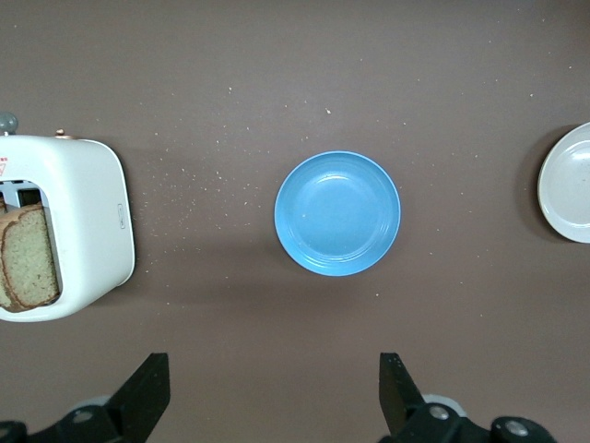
Q1. Is the toaster located at (x=64, y=173) sitting left or right of the fingertips?
A1. left

Q2. For alignment with the blue plate located at (x=336, y=207), how should the TCP move sideways and vertically in the tool frame in metres? Digits only. Use signs: + is right and down.
A2. (0.071, -0.055)

Q3. The slice located at (x=28, y=269), relative to the gripper: left side or right side?
A3. left

